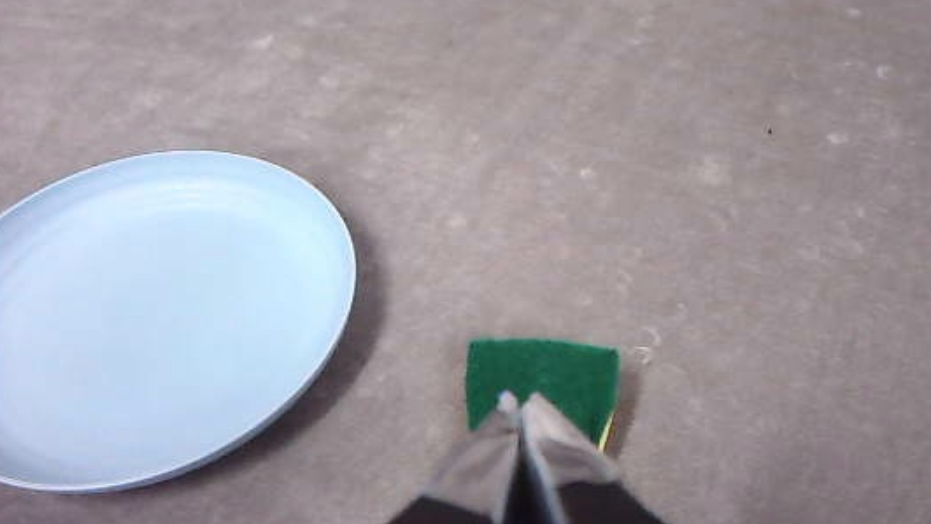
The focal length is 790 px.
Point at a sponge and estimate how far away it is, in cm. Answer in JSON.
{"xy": [572, 374], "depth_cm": 34.3}
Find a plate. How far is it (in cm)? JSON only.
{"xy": [151, 307], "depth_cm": 40.1}
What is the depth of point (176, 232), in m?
0.43
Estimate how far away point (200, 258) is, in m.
0.42
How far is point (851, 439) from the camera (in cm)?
36.3
